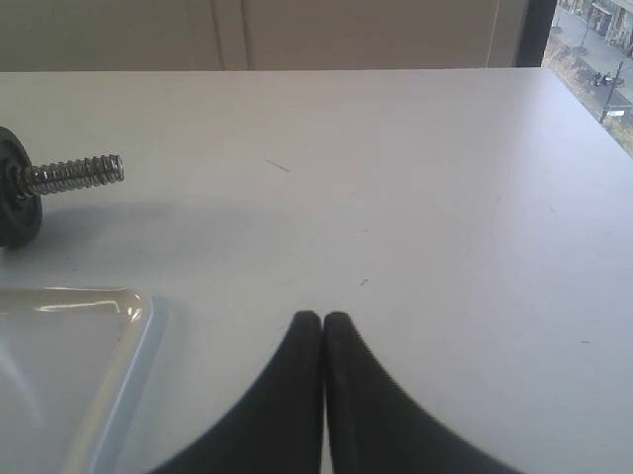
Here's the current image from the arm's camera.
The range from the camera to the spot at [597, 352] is twenty-six centimetres.
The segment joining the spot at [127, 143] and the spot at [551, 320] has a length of thirty-seven centimetres.
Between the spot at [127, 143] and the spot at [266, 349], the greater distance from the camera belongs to the spot at [127, 143].
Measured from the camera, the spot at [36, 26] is sixty-five centimetres away.
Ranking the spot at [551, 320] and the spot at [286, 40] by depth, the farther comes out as the spot at [286, 40].
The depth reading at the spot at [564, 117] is forty-nine centimetres.
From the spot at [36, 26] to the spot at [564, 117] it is sixty-six centimetres.
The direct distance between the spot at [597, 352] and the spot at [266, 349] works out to seventeen centimetres.
